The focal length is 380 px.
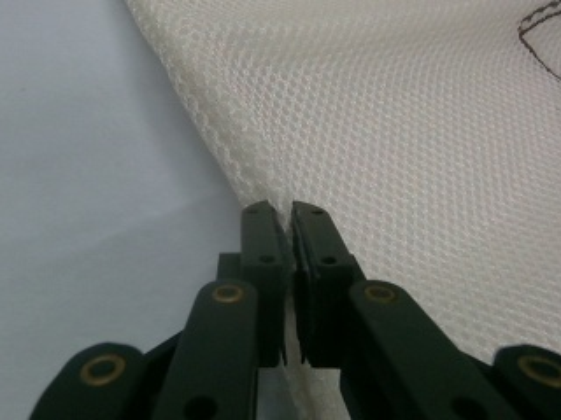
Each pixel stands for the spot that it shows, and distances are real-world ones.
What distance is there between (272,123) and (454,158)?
7.8cm

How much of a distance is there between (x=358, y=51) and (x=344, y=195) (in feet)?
0.25

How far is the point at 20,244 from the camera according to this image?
10.7 centimetres

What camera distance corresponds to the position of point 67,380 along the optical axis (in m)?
0.05

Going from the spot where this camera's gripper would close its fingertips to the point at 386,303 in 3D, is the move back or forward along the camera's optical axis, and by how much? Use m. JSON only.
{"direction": "back", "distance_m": 0.046}

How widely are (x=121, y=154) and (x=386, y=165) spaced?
9.5cm

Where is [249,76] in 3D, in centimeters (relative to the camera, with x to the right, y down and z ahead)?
(-1.2, -4.9, 14.0)

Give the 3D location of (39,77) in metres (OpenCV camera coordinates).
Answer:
(-0.087, -0.048, 0.130)

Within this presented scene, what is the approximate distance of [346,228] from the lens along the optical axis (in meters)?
0.12

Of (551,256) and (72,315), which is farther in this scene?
(551,256)

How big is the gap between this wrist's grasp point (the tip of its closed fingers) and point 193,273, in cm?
3.0

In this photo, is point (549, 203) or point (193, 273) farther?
point (549, 203)

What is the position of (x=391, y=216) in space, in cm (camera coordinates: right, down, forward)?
(3.7, 0.2, 13.1)

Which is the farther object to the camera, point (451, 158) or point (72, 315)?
point (451, 158)

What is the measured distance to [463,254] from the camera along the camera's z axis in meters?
0.13

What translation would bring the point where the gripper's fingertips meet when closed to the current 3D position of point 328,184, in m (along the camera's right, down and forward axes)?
(0.017, -0.016, 0.015)

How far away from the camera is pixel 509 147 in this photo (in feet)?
0.58

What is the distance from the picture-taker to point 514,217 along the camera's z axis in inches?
6.01

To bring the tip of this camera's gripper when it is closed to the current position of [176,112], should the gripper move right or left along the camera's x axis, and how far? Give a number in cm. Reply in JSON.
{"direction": "left", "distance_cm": 3.8}

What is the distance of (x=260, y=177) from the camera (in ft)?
0.35

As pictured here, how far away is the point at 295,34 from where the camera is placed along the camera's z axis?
0.16 meters

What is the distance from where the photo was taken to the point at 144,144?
0.429 ft

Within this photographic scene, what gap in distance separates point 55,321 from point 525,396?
0.11 metres

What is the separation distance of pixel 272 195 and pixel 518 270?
3.54 inches
